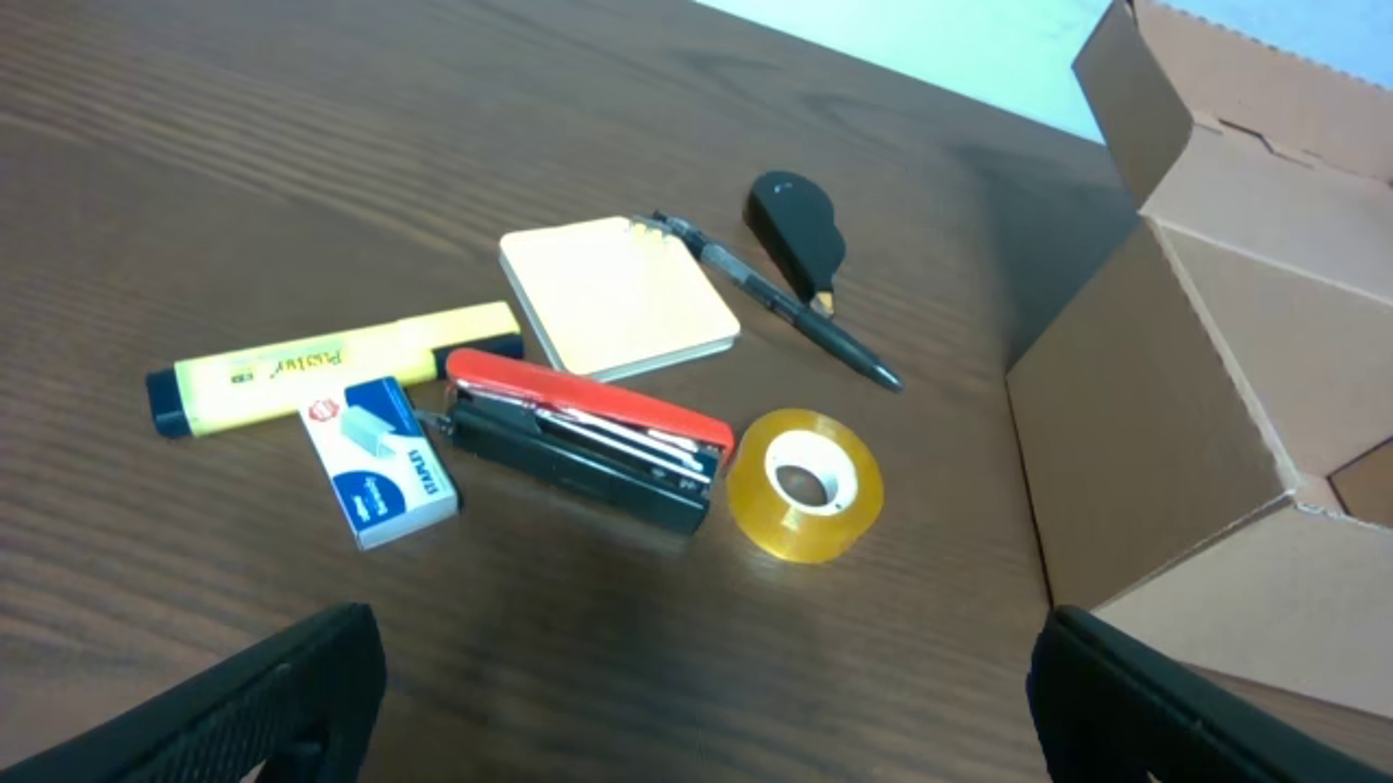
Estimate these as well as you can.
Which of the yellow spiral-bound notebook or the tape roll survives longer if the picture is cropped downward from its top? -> the tape roll
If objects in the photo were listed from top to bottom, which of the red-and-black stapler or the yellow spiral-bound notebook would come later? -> the red-and-black stapler
